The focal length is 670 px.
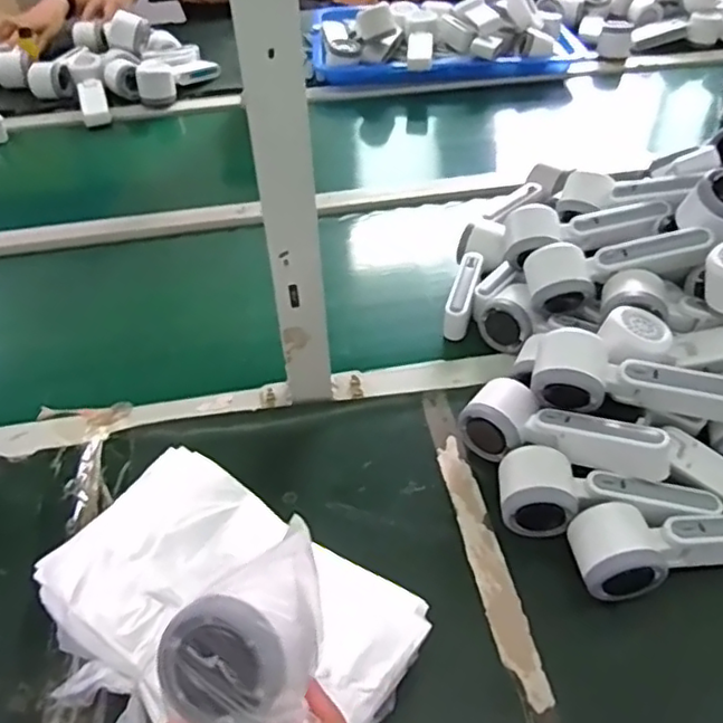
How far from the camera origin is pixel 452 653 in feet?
1.560

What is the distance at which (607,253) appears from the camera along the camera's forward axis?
0.631 m

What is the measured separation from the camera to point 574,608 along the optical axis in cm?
51.5

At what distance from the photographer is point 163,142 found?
1.161m

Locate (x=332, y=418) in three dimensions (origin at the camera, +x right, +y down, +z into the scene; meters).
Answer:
(-0.027, 0.052, 0.621)

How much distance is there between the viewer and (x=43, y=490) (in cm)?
59.2

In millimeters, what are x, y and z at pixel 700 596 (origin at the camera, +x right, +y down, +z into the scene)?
(254, 176, 508)

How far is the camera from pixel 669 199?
67.9 centimetres

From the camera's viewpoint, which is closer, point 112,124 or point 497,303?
point 497,303

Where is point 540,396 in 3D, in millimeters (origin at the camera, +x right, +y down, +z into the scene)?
(150, 29, 566)

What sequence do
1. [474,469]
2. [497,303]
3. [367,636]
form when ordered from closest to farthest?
[367,636] → [474,469] → [497,303]

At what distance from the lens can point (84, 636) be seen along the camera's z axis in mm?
452

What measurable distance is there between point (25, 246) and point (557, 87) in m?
0.920

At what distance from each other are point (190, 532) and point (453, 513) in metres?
0.214

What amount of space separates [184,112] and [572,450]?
90.1 cm

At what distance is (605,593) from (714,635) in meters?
0.081

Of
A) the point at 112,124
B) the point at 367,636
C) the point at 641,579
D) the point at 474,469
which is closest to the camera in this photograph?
the point at 367,636

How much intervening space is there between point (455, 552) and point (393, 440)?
11.6cm

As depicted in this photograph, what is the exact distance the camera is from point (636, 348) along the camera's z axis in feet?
1.842

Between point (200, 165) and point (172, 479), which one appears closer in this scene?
point (172, 479)

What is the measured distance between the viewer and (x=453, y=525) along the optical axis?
557 millimetres

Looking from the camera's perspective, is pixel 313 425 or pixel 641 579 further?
pixel 313 425

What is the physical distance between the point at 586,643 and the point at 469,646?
0.298 ft
